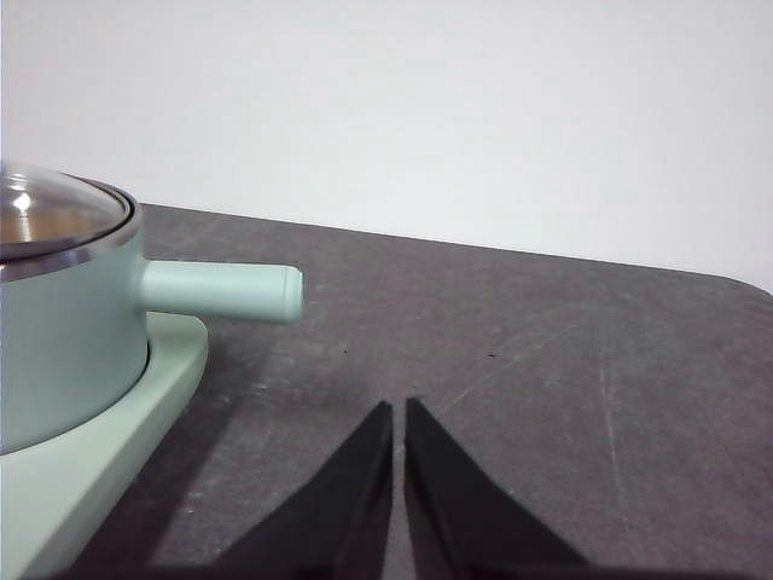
Question: Tell me the actual length of the handle. Roughly is fine. Write numbers in words.
Answer: Eight centimetres.

Question: Which would the camera see as farther away: the lid or the small steamer?
Answer: The lid.

Question: Let's figure out how wide the handle is. Roughly is fine. Write numbers in words.
Answer: Three centimetres.

Question: how far is it the lid at (54, 219) to the small steamer at (67, 337)
Roughly is fine. Write numbers in words.
Answer: Eleven centimetres.

